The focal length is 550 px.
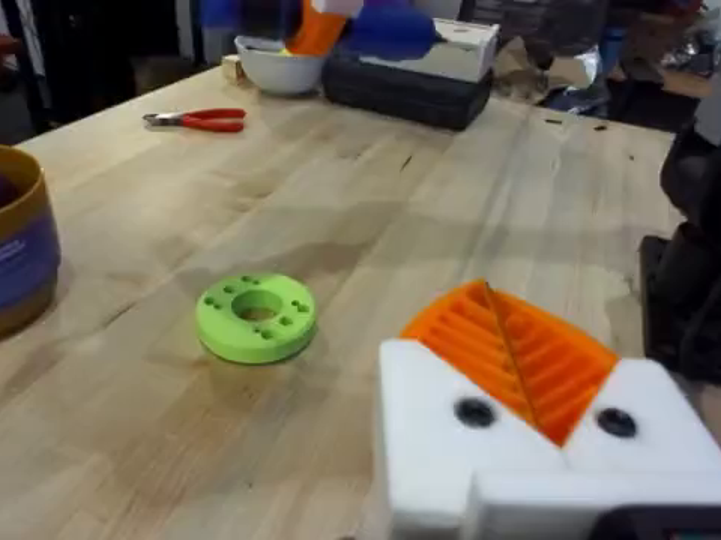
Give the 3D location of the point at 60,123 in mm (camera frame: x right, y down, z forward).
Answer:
(-1333, -651, 2421)

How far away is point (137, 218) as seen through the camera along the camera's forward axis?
0.53m

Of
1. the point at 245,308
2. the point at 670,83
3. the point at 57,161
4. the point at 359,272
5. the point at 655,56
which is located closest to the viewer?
the point at 245,308

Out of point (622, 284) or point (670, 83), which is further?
point (670, 83)

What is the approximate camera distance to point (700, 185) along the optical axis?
0.40 meters

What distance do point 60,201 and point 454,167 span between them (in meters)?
0.45

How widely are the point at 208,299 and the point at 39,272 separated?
11.7 centimetres

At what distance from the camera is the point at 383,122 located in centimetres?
80.7

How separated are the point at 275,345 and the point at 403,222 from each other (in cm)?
24.0

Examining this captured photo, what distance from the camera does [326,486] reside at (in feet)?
1.03

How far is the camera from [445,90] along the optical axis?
2.554 ft

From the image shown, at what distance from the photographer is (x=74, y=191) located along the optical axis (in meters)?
0.57

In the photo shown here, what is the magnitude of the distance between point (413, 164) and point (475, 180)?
8.1cm

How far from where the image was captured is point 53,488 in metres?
0.30

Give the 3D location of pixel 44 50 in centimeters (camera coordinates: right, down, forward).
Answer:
(-129.6, -90.1, 223.2)

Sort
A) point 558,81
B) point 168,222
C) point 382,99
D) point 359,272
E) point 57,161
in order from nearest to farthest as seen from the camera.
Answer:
1. point 359,272
2. point 168,222
3. point 57,161
4. point 382,99
5. point 558,81

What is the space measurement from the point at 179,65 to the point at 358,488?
238.2 cm

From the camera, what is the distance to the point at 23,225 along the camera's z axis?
0.36m

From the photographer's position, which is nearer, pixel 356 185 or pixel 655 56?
pixel 356 185

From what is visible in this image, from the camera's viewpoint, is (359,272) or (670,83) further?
(670,83)

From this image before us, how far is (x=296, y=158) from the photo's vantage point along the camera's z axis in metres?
0.68

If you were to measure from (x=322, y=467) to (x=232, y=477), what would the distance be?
0.05 meters

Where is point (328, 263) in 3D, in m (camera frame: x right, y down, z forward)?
(-0.030, -0.006, 0.498)
